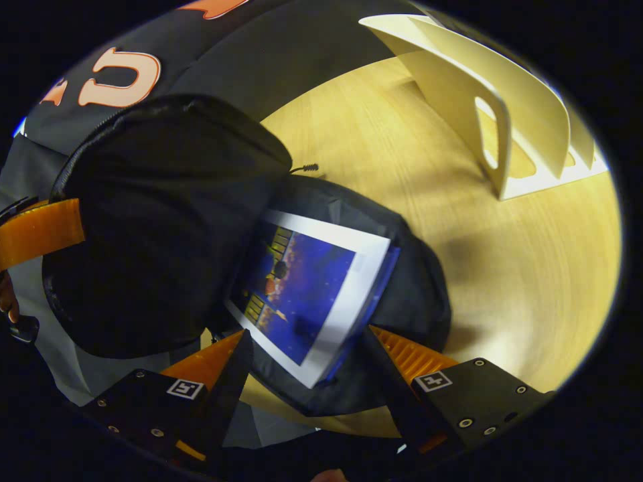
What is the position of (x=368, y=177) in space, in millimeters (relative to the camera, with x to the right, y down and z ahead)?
(58, -88, 249)

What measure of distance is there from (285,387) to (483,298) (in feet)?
0.766

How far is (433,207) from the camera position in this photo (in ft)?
0.622

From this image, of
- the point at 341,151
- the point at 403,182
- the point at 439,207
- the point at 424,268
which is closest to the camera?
the point at 424,268

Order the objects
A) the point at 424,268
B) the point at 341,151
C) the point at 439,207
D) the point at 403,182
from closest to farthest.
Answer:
the point at 424,268, the point at 439,207, the point at 403,182, the point at 341,151

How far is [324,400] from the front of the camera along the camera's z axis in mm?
165

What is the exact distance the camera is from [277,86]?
0.424 m

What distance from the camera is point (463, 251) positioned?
160 millimetres

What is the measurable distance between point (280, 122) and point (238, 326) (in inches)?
20.42

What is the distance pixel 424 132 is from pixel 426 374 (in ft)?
0.911

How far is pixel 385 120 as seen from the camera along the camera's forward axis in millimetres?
261

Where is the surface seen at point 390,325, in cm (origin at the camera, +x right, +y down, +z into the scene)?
(5.7, 7.5, 15.5)

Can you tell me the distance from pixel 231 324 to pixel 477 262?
30.5 cm

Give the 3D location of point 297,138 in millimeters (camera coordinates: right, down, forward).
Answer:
(-42, -228, 381)

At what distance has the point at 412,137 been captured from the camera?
226 millimetres

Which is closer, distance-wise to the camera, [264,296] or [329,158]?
[264,296]

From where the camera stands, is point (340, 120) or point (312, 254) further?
point (340, 120)

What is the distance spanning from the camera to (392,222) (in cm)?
19.1

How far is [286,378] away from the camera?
19.9 centimetres

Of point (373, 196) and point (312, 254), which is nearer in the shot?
point (312, 254)

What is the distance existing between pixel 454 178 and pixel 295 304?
0.215 m

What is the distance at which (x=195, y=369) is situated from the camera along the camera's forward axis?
0.078m

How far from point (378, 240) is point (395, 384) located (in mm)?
117
